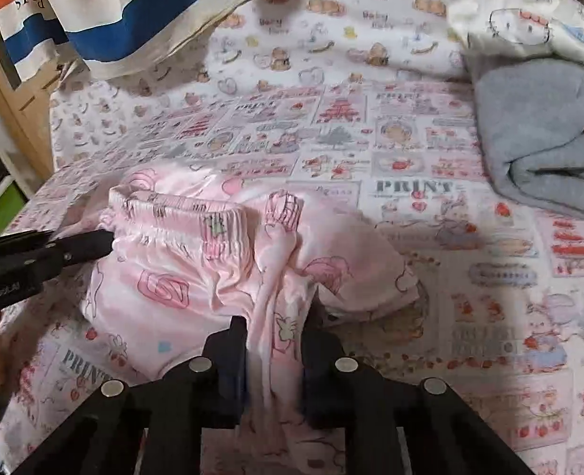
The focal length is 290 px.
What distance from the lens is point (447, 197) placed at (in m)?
0.165

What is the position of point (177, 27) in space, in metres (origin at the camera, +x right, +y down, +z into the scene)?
(-0.146, -0.277, 0.290)

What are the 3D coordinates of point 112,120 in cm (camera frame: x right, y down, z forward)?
(-36.7, -24.2, 48.5)

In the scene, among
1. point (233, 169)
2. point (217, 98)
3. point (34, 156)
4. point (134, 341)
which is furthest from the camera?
point (34, 156)

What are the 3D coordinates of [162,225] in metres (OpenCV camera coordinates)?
(-0.064, -0.006, 0.135)

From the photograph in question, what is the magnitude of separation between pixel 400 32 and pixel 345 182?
239 millimetres

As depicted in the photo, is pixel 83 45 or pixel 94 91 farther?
pixel 94 91

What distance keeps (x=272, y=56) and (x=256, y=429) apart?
39.9 centimetres

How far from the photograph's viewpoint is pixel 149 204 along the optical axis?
0.138 meters

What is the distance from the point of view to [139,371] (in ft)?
0.387

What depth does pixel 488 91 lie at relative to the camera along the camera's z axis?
0.545ft

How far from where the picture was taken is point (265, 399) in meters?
0.083

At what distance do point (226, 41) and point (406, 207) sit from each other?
0.335 metres

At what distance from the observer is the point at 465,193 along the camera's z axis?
0.163 meters

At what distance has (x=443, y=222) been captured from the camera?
0.502 ft

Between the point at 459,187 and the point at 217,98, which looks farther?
the point at 217,98

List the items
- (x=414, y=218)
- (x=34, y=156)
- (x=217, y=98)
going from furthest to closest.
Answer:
(x=34, y=156) → (x=217, y=98) → (x=414, y=218)

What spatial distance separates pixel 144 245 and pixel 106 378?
3.19 inches

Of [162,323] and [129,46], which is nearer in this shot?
[162,323]

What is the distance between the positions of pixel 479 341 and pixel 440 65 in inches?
12.72

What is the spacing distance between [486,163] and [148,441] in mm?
223

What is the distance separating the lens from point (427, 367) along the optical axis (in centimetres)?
10.4

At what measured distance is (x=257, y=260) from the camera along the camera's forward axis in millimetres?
117
